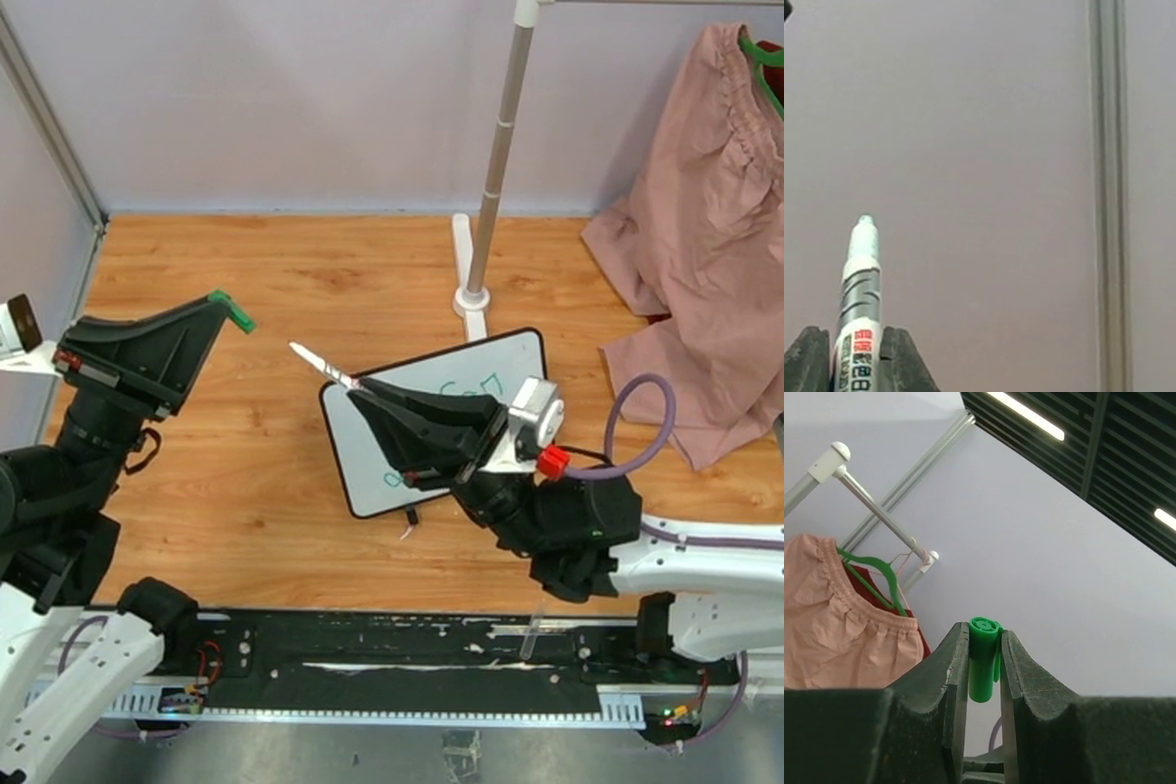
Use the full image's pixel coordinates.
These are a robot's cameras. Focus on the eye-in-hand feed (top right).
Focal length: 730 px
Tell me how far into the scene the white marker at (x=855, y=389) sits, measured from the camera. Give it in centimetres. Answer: Close to 12 centimetres.
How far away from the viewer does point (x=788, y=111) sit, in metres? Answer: Its depth is about 0.70 metres.
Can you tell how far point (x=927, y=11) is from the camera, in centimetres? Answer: Somewhere near 78 centimetres.
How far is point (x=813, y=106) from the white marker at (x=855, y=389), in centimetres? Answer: That's roughly 62 centimetres.
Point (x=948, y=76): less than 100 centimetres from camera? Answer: Yes
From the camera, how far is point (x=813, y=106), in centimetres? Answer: Point (x=813, y=106) sits about 71 centimetres away.
